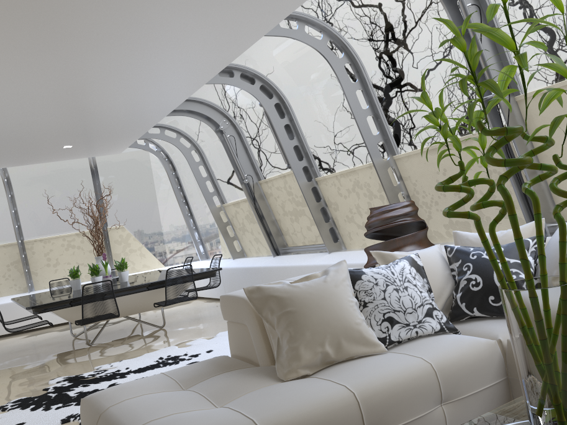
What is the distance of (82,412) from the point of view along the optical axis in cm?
293

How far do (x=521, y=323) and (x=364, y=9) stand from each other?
14.3 feet

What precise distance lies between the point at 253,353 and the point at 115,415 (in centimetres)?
89

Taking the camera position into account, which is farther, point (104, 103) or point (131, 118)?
point (131, 118)

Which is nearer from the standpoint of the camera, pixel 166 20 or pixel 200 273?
pixel 166 20

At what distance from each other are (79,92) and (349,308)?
4161 mm

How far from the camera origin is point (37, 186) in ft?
34.4

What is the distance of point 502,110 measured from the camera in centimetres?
445

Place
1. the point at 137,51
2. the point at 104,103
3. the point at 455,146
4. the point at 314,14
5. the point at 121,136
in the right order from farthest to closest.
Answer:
the point at 121,136 → the point at 104,103 → the point at 314,14 → the point at 137,51 → the point at 455,146

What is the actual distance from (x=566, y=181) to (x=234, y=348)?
9.81 ft

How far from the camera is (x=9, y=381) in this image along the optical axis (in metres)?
6.11

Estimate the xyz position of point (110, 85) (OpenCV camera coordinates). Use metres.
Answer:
(-1.76, -1.29, 5.64)

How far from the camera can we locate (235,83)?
22.4 ft

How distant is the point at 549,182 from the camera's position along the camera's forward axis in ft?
15.0

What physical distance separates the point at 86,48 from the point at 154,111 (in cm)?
254

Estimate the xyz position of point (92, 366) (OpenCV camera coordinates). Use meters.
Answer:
(-2.13, 1.72, 6.14)

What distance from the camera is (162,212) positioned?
37.1 feet

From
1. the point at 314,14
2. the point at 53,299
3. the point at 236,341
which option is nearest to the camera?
the point at 236,341

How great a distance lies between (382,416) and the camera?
92.9 inches

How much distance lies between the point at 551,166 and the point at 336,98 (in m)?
4.89

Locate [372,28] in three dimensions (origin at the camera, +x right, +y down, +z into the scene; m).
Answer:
(0.86, -1.79, 5.38)

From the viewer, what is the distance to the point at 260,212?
8.57 metres

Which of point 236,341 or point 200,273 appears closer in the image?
point 236,341
